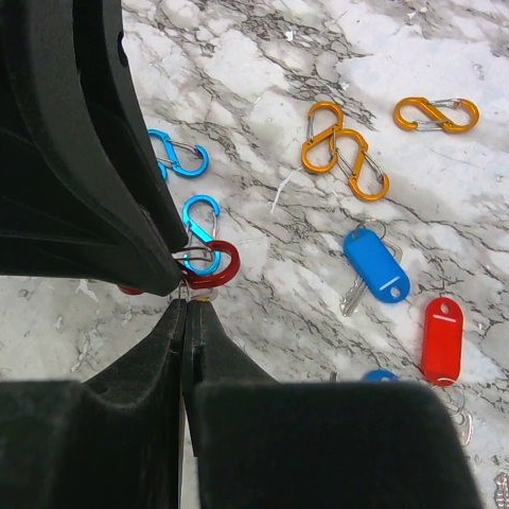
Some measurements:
- Which direction, left or right, in the image should the red-tagged key at x=443, y=326 be carried to place it onto the silver key at x=351, y=299?
- left
- Looking from the camera, where would a wedge on the silver key at x=351, y=299 stop it from drifting sideways into the red-tagged key at x=443, y=326, right or left?
- right
